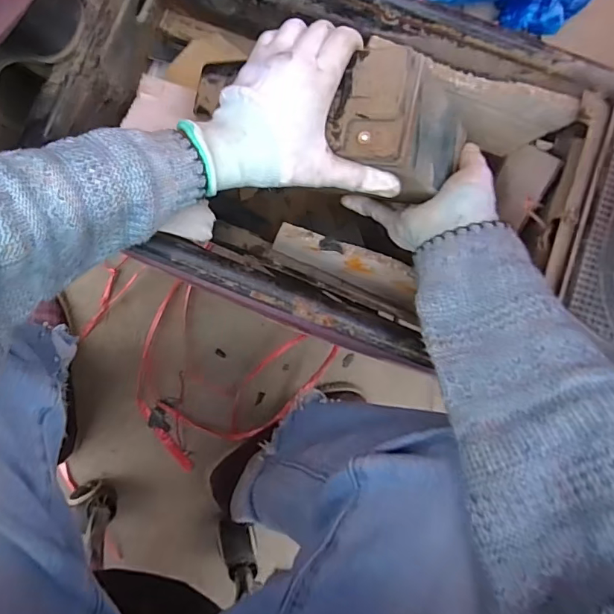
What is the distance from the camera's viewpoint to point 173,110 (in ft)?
1.26

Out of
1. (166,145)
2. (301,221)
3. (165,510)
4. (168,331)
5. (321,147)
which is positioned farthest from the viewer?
(165,510)

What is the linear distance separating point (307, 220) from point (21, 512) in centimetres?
36.2

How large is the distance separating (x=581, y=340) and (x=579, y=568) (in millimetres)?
111

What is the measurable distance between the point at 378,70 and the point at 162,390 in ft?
1.68

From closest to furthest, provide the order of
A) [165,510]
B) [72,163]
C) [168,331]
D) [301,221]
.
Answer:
1. [72,163]
2. [301,221]
3. [168,331]
4. [165,510]

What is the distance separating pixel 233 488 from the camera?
629 millimetres

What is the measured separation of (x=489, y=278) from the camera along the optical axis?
0.32 meters

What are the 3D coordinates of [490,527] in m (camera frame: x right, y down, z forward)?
(0.087, 0.105, 0.280)

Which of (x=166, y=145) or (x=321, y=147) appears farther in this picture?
(x=321, y=147)

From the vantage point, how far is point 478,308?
318 millimetres

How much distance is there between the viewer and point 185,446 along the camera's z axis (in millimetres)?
666

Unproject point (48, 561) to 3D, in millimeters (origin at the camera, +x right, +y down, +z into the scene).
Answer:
(-162, 152, 298)

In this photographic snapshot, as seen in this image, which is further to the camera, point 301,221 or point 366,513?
point 301,221

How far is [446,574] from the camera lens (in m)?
0.30

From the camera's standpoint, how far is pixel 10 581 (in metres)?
0.28

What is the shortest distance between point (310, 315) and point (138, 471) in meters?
0.47

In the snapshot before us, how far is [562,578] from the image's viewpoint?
0.27m

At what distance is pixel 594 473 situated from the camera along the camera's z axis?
0.869 ft

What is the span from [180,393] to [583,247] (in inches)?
19.61

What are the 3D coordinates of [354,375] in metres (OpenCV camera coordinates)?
(0.057, 0.087, 0.705)

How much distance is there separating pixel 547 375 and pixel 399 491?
0.361ft
